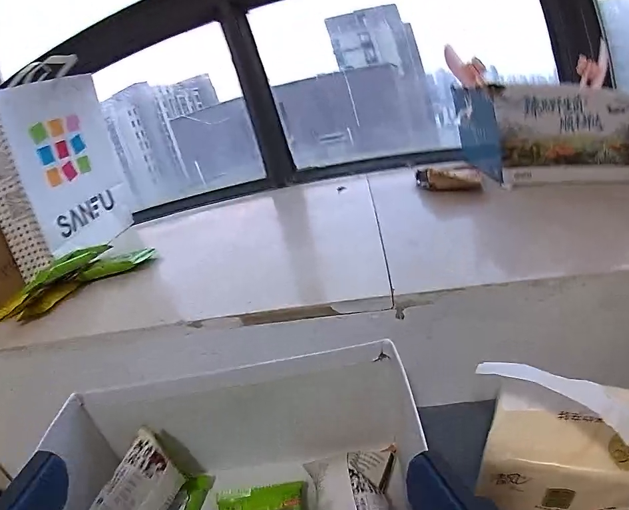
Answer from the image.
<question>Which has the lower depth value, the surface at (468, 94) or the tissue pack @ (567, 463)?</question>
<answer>the tissue pack @ (567, 463)</answer>
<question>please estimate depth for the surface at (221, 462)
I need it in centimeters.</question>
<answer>33.5cm</answer>
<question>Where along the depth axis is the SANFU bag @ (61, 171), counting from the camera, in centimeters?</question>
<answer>70.1cm</answer>
